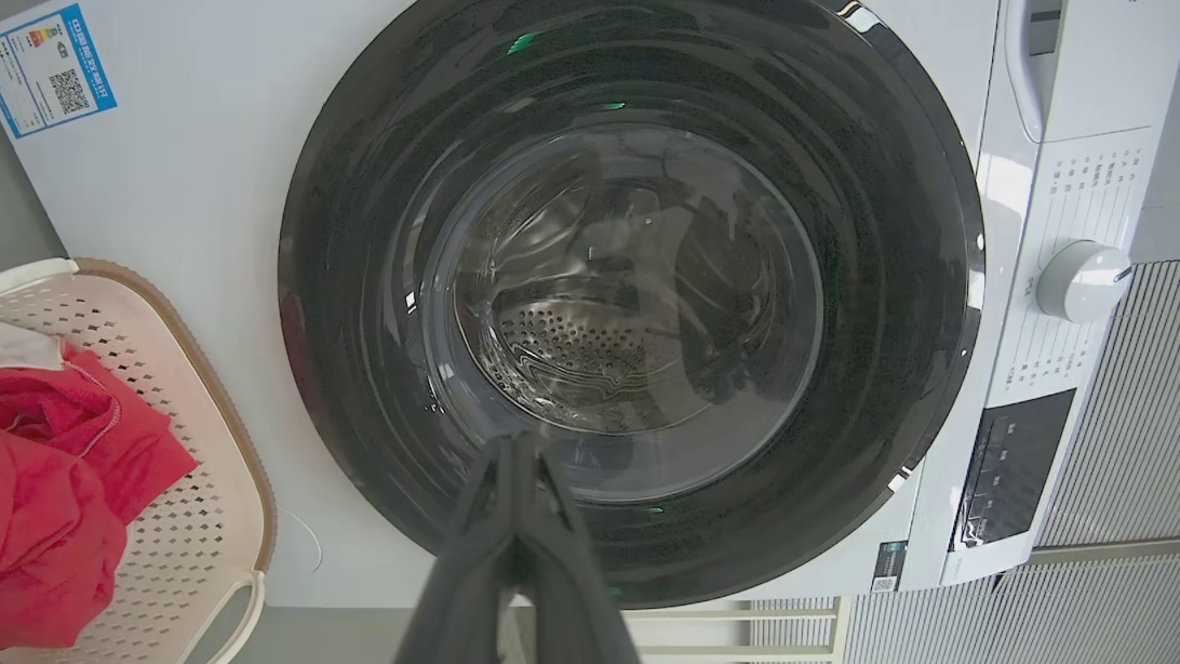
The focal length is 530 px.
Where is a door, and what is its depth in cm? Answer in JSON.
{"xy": [359, 256], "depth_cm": 35.2}
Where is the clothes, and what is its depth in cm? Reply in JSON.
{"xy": [36, 495], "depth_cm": 26.2}
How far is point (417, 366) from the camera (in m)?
0.409
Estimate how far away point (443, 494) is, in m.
0.417
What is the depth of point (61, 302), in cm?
34.3
